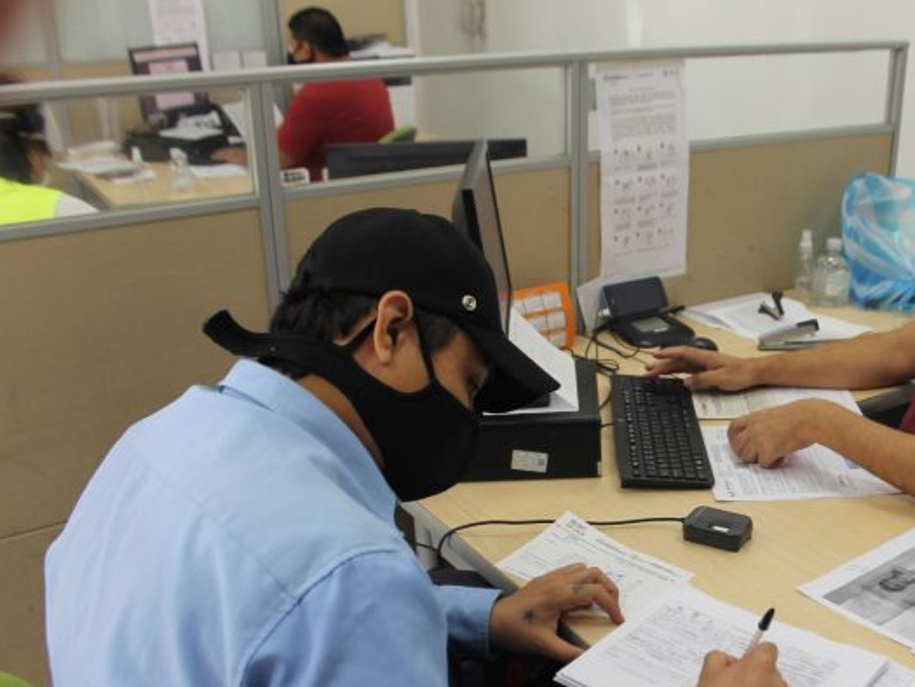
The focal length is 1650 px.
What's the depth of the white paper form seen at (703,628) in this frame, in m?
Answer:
1.670 metres.
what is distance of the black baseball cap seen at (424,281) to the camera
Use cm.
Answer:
143.4 centimetres.
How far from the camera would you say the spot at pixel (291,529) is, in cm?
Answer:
127.1 centimetres.
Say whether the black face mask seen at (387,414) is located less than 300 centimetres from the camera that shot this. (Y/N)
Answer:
Y.
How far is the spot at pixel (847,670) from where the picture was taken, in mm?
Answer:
1601 millimetres.
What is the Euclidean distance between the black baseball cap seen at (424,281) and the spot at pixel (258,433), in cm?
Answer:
20.1 centimetres.
